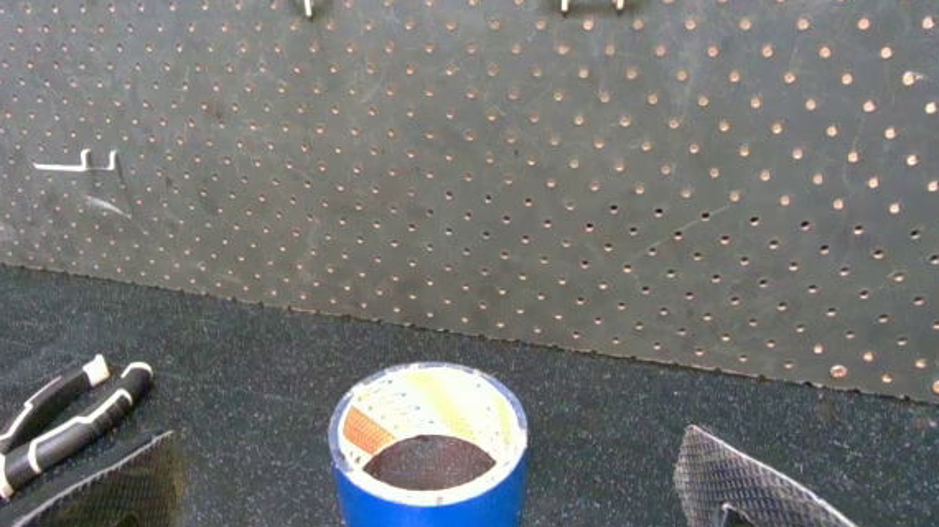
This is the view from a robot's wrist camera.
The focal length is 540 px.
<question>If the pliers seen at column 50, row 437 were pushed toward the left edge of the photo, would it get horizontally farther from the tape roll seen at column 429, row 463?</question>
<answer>yes</answer>
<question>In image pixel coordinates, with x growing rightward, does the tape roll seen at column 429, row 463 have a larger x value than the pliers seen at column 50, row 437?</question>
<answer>yes</answer>
